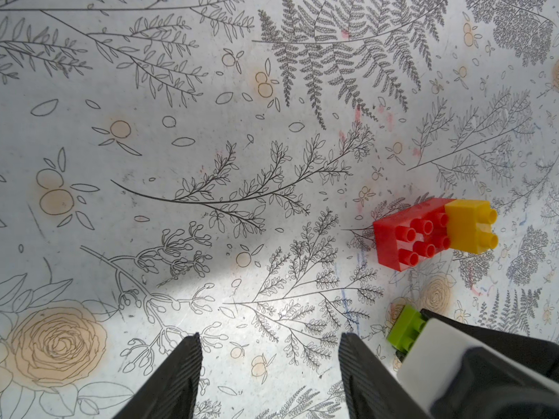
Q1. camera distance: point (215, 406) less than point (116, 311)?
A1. no

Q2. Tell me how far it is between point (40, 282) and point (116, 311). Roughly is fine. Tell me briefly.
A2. Straight line: 3 cm.

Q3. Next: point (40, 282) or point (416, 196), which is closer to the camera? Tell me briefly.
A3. Point (40, 282) is closer.

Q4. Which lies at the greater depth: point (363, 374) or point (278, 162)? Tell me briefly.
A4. The more distant is point (278, 162).

